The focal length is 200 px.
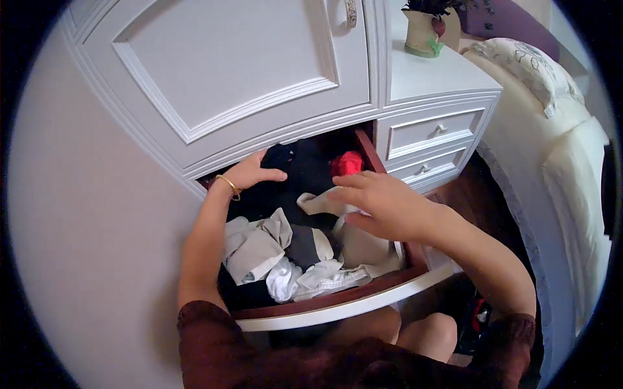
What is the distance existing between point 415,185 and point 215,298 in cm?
81.2

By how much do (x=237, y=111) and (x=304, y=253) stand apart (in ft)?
0.949

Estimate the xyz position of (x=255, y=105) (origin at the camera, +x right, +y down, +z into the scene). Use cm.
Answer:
(-10.0, -14.8, 31.7)

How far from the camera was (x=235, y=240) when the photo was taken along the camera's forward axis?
36.0 cm

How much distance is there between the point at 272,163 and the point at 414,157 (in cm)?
46.2

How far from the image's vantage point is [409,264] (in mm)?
320

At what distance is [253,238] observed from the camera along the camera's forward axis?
0.363m

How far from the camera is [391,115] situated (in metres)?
0.403

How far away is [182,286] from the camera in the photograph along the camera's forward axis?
0.251 metres

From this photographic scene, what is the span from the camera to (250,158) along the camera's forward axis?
377mm

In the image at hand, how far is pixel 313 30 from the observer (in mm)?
237

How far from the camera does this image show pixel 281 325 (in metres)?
0.248

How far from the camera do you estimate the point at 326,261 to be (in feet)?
1.129

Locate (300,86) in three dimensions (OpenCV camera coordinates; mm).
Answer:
(-20, -182, 316)

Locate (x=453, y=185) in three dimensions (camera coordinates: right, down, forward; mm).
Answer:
(705, -22, 820)
